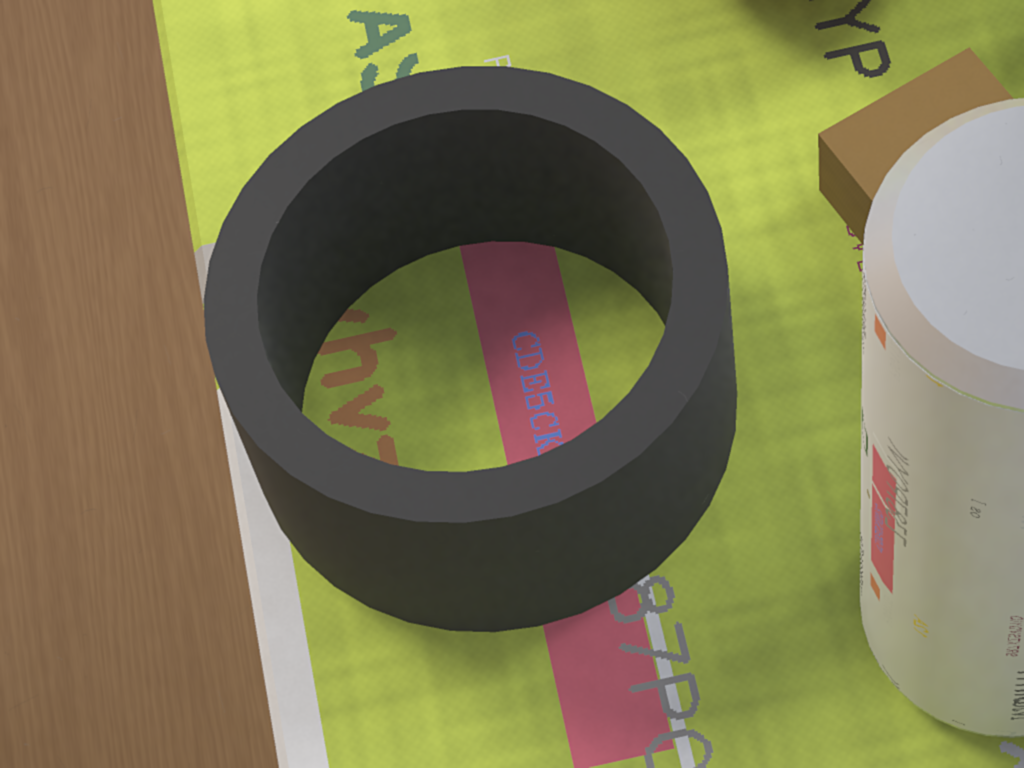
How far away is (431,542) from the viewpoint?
1.632 feet

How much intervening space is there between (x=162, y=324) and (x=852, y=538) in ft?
3.319

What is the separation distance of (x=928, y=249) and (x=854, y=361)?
0.145 m

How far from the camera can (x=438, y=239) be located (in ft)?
1.864

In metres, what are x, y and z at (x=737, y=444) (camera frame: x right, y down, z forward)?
(0.043, 0.012, 0.545)

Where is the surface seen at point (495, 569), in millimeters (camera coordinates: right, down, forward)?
(-3, 33, 507)

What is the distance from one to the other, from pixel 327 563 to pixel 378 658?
0.020 metres

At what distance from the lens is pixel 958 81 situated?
0.554m

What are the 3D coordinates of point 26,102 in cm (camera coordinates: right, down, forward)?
(-27.3, -15.8, 158.9)

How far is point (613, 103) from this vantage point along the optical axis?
52.7cm

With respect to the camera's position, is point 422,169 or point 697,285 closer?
point 697,285

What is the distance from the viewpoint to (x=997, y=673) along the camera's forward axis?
18.94 inches

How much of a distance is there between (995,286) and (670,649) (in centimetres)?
14.4

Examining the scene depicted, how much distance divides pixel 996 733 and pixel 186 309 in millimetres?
1047

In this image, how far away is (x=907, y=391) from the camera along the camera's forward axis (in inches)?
16.25

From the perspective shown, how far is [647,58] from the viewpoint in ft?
1.934

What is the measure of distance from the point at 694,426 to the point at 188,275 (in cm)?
104.0

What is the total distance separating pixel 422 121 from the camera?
532 mm

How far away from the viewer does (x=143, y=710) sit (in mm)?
1405
